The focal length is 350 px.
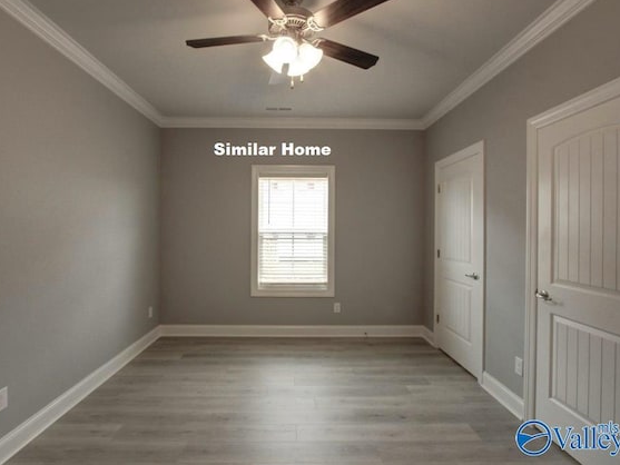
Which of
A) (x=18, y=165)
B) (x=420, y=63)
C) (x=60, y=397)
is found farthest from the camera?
(x=420, y=63)

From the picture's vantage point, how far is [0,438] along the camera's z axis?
6.39 feet

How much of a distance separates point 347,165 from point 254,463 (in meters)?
3.39

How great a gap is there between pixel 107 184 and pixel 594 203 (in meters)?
3.60

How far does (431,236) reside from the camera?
4277 mm

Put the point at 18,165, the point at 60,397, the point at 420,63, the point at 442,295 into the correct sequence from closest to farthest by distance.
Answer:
the point at 18,165, the point at 60,397, the point at 420,63, the point at 442,295

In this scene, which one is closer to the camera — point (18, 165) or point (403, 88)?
point (18, 165)

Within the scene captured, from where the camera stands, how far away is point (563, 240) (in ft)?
7.25

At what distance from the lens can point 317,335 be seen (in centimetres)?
442

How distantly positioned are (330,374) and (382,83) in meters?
2.79

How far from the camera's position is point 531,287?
2470mm

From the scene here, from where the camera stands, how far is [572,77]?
84.5 inches

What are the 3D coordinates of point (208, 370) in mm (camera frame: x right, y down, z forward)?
(-977, 1331, 3298)

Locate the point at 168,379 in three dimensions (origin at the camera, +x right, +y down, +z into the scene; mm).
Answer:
(-1283, 1336, 3093)

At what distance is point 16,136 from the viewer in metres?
2.03

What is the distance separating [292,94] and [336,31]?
1138 mm

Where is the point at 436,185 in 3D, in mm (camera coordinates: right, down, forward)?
(1470, -551, 4107)

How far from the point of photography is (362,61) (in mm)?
2185

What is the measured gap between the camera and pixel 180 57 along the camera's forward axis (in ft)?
9.00

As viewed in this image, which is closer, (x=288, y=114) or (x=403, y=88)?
(x=403, y=88)

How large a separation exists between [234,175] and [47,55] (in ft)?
7.43

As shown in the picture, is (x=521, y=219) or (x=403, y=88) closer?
(x=521, y=219)

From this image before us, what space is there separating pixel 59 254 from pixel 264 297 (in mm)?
2408
